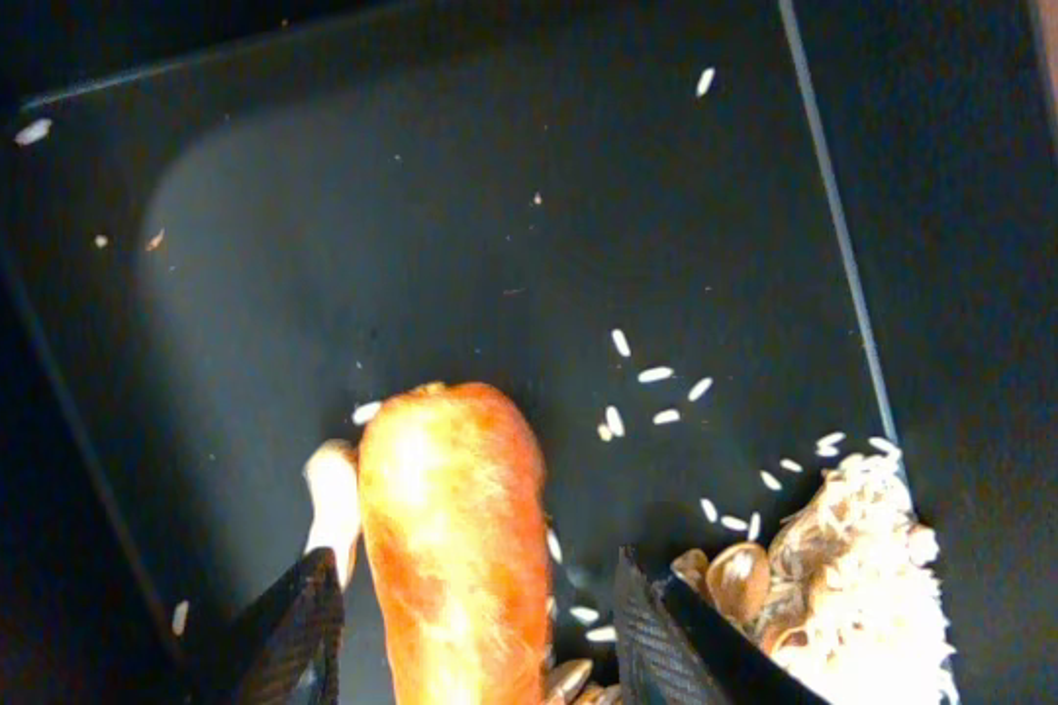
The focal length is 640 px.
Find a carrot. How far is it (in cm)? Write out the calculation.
Location: (441, 529)
Opposite edges: (366, 552), (548, 538)
Apparent size = √((548 − 366)² + (552 − 538)²) = 183 px
Actual size ≈ 3.0 cm
Distance from the camera = focal length × actual size ÷ apparent size = 640 × 3.0 ÷ 183 = 10.5 cm
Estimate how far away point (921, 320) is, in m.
0.138
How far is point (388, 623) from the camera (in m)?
0.108
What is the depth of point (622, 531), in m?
0.141
